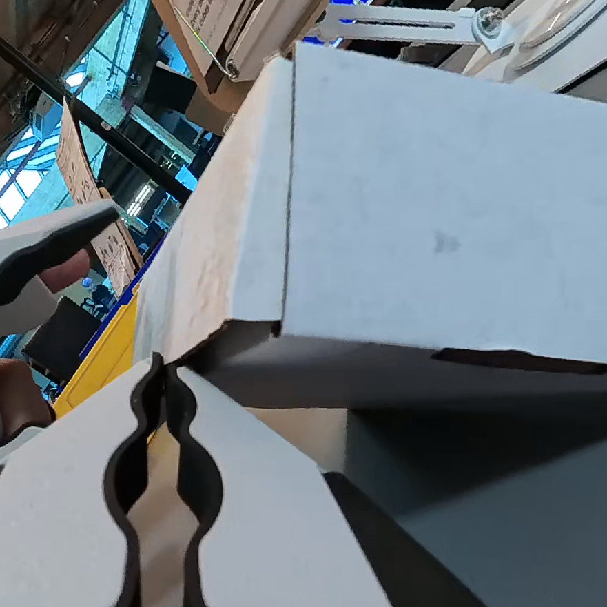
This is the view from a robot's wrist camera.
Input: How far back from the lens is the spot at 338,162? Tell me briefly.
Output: The distance from the camera to the spot at 338,162 is 0.109 meters.
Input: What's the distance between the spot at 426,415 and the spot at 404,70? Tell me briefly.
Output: The spot at 404,70 lies at a distance from the spot at 426,415 of about 0.137 meters.
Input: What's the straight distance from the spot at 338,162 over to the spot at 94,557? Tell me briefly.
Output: The distance of the spot at 338,162 from the spot at 94,557 is about 0.078 meters.
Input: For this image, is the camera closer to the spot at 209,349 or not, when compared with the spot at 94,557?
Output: No
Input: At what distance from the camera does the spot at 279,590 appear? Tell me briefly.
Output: The camera is separated from the spot at 279,590 by 0.069 meters.
